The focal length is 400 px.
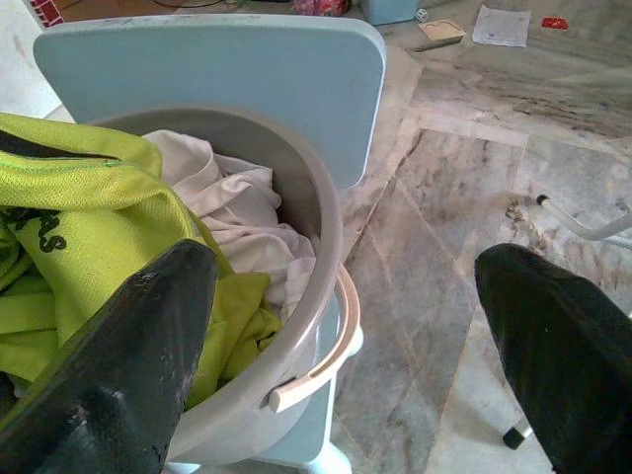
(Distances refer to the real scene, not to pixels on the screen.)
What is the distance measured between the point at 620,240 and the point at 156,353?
1131 mm

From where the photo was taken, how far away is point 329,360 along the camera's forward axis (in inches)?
10.74

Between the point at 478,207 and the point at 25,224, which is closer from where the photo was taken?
the point at 25,224

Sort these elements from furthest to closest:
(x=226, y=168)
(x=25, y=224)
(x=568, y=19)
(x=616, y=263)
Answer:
(x=568, y=19), (x=616, y=263), (x=226, y=168), (x=25, y=224)

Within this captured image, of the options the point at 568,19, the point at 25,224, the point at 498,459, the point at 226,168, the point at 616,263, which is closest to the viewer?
the point at 25,224

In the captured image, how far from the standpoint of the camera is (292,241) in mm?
365

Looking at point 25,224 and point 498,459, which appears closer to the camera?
point 25,224

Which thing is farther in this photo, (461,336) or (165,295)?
(461,336)

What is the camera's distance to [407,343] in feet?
2.729

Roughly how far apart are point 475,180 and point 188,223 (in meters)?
0.967

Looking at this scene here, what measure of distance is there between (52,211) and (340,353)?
20.2 centimetres

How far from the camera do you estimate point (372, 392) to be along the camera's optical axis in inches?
30.63

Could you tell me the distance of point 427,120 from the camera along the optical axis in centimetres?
123.8

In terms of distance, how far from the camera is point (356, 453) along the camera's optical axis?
2.352 feet

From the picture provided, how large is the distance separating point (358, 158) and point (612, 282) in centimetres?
76.8

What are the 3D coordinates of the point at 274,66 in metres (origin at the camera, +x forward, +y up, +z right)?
(0.383, 0.160, -0.039)

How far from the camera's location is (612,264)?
0.899 metres

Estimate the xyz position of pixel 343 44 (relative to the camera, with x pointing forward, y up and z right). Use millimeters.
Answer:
(357, 169, 26)

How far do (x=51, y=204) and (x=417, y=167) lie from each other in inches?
40.39

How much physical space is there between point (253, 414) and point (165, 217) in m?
0.137

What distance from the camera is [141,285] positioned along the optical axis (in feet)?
0.244

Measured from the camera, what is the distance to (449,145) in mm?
1164

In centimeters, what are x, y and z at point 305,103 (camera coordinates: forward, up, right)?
(40.5, 13.2, -0.9)
